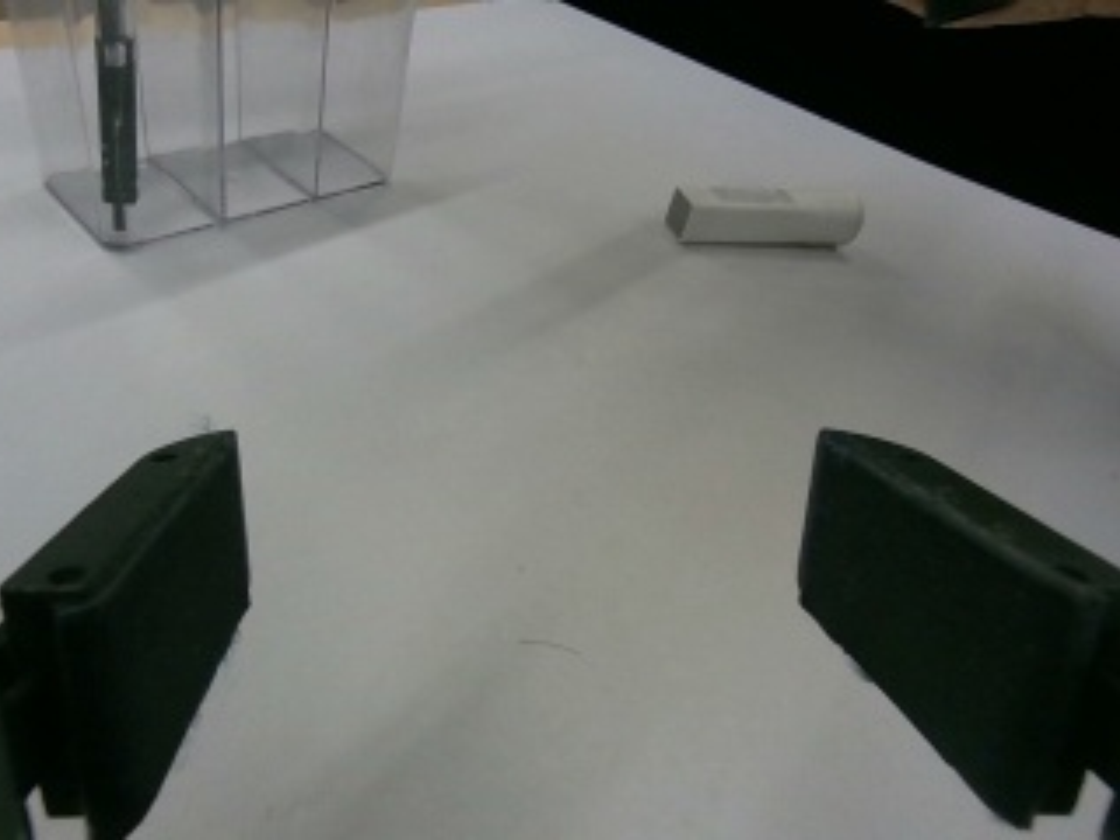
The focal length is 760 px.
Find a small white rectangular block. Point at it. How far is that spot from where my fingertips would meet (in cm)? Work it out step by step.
Where the fingertips would meet: pixel (529, 471), depth ≈ 11.4 cm
Small white rectangular block: pixel (764, 211), depth ≈ 33.5 cm
Ahead = object depth − fingertip depth = 33.5 − 11.4 = 22.1 cm
Right of the fingertips ≈ 12.3 cm
Down from the fingertips ≈ -10.0 cm
Distance = √(ahead² + right² + down²) = √(22.1² + 12.3² + (-10.0)²) = 27.2 cm
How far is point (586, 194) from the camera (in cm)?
36.2
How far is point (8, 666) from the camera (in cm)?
6.4
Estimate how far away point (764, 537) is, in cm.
21.7
